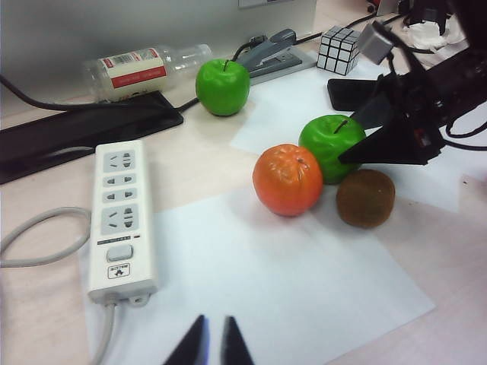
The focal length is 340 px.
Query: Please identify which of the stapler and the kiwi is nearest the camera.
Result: The kiwi, by the look of it.
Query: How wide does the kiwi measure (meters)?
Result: That'd be about 0.060 meters.
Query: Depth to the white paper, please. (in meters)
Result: Close to 0.332 meters.
